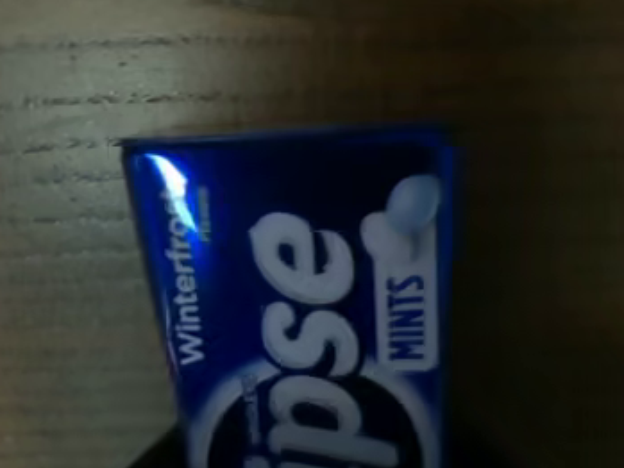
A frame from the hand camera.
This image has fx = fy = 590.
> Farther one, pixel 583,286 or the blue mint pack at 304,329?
Pixel 583,286.
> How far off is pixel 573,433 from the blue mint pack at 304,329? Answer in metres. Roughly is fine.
0.06 metres.
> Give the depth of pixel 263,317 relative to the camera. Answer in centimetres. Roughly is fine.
7 centimetres.
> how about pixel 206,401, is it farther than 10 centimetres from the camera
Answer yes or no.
No.
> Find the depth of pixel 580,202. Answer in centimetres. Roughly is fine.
9 centimetres.
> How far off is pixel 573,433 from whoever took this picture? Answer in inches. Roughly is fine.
4 inches.
